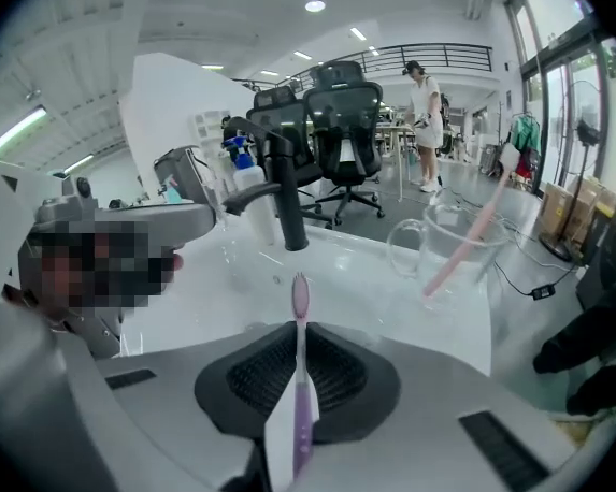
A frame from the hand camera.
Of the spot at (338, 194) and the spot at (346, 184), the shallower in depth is the spot at (346, 184).
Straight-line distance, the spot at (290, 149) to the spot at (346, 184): 1116mm.
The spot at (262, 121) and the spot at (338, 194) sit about 941mm from each other.
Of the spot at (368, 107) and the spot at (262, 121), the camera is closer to the spot at (368, 107).
